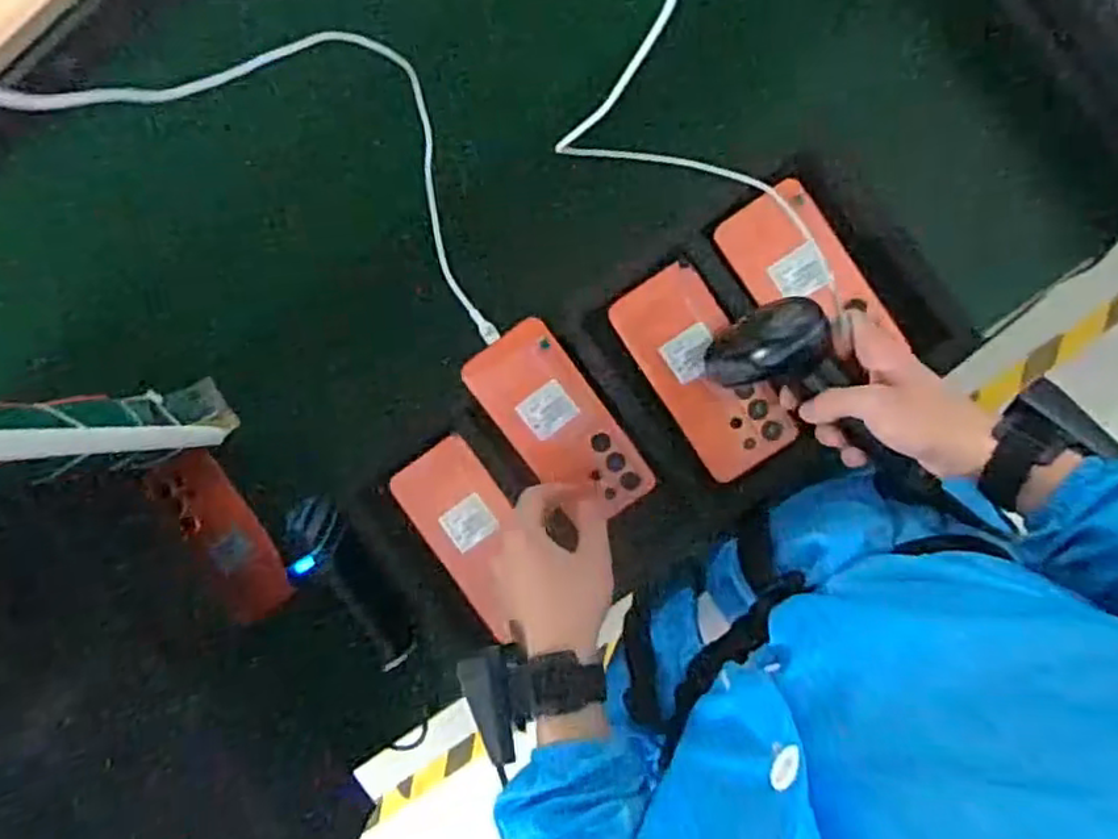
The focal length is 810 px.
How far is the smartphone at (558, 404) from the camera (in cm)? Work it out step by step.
Edges: (492, 341), (621, 510)
Real size parallel to the image plane ≈ 17.4 cm
Size in pixels = sqrt((621 - 492)^2 + (510 - 341)^2) = 213 px
Distance = focal length * real size / size in pixels = 810 * 17.4 / 213 = 66.2 cm
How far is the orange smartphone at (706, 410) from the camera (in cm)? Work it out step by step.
Edges: (643, 281), (761, 462)
Real size parallel to the image plane ≈ 17.4 cm
Size in pixels = sqrt((761 - 643)^2 + (462 - 281)^2) = 216 px
Distance = focal length * real size / size in pixels = 810 * 17.4 / 216 = 65.2 cm
